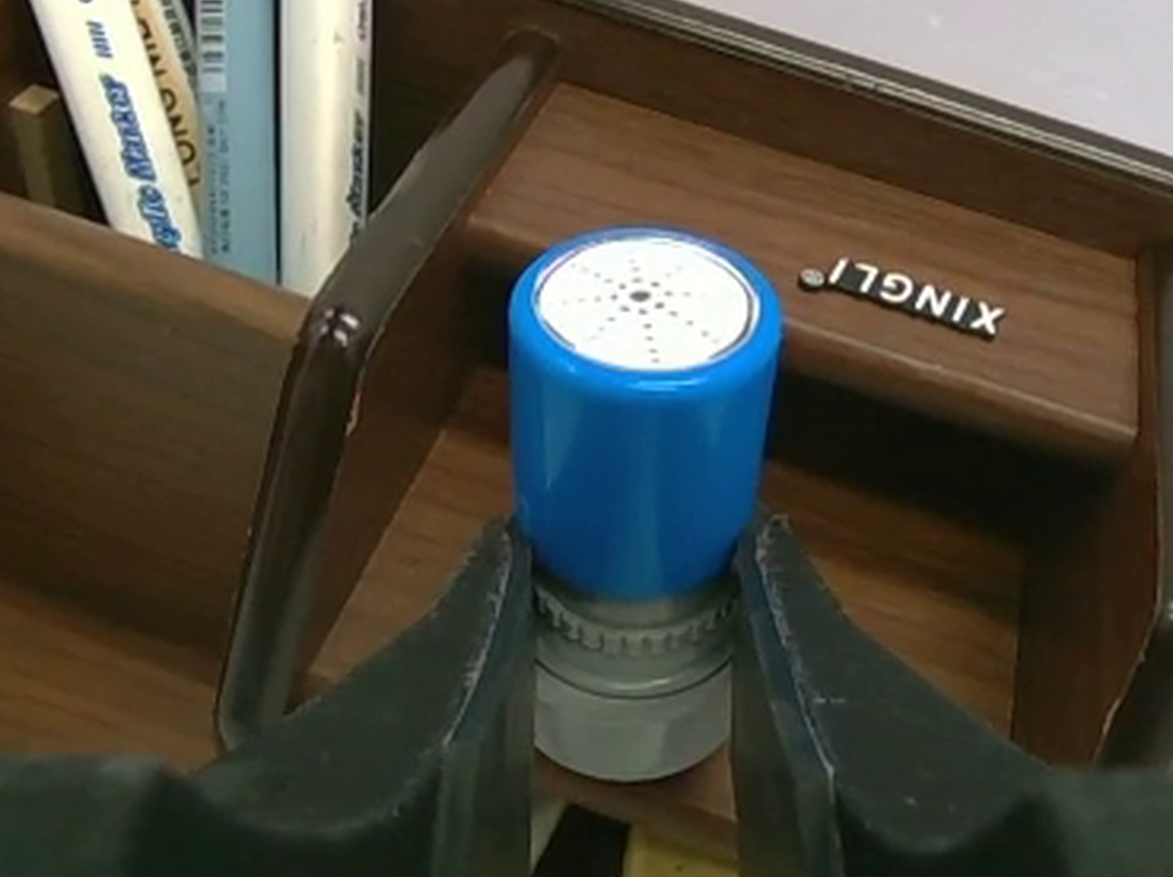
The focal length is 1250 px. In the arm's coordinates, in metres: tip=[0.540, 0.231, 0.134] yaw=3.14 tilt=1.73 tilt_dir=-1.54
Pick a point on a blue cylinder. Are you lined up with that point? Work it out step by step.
Blue cylinder: pixel (646, 332)
Where the gripper would land if lowered straight down: (641, 546)
Error right in the picture ≈ -0.007 m
Error up in the picture ≈ -0.009 m (measured parallel to the ground, though from here the point appears above the landing spot)
Picture right, in the arm's axes = (cos(yaw), sin(yaw)) = (cos(3.14), sin(3.14)) = (-1.000, 0.002)
Picture up, in the arm's axes = (-sin(yaw), cos(yaw)) = (-0.002, -1.000)
Move = error right · picture right + error up · picture up = -0.007 · (-1.000, 0.002) + (-0.009) · (-0.002, -1.000) = (0.007, 0.009) m
Goal = tip + move = (0.540, 0.231) + (0.007, 0.009) = (0.547, 0.240) m
Length of the move = √(0.007² + 0.009²) = 0.011 m
Lined up (within 0.02 m)? 0.011 < 0.02, so yes
